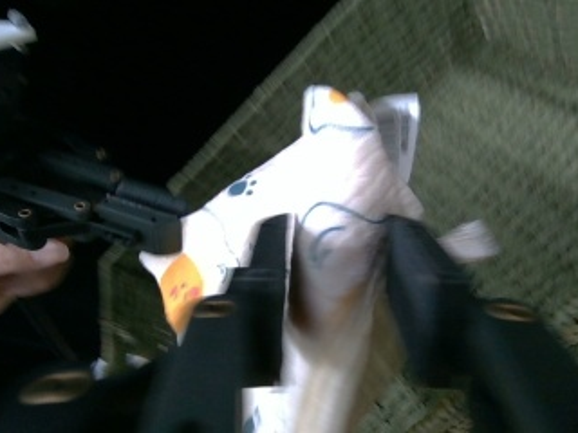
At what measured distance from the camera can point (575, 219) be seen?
0.230 m

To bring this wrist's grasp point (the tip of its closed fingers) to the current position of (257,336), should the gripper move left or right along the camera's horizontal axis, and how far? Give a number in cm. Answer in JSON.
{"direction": "left", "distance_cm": 1.8}

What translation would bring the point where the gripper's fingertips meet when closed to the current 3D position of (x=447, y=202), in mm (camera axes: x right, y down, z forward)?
(107, -17, 179)

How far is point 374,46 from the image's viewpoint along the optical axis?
0.315 meters

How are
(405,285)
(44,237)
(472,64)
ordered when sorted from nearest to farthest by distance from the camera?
(405,285), (44,237), (472,64)

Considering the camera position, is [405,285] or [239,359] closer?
[239,359]

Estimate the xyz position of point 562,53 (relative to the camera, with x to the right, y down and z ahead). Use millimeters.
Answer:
(196, -117, 274)

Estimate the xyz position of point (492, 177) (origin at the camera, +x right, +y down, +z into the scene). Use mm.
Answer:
(146, -28, 278)

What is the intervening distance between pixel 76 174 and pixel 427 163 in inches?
9.92

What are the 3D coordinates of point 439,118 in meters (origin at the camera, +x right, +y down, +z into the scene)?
(0.129, -0.084, 0.332)

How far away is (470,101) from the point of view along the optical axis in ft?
1.048

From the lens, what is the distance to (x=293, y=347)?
9.3 centimetres

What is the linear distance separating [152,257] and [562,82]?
30.3 cm

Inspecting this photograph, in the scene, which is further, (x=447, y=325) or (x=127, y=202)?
(x=127, y=202)

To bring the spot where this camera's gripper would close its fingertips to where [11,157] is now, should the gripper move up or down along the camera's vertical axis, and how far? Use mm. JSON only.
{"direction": "up", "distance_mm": 38}

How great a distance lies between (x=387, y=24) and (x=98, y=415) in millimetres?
330

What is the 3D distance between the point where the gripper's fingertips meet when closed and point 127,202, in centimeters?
13.7

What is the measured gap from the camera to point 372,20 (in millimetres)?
302

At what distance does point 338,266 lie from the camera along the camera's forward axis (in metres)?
0.090

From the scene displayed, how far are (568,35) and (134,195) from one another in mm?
297

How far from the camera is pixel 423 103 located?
1.152 ft

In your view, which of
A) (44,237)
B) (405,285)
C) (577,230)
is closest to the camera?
(405,285)

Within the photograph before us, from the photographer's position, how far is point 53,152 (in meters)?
0.222

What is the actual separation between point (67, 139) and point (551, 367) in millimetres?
253

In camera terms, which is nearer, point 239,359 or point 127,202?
point 239,359

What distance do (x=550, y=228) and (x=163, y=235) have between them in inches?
9.01

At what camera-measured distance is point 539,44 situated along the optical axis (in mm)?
288
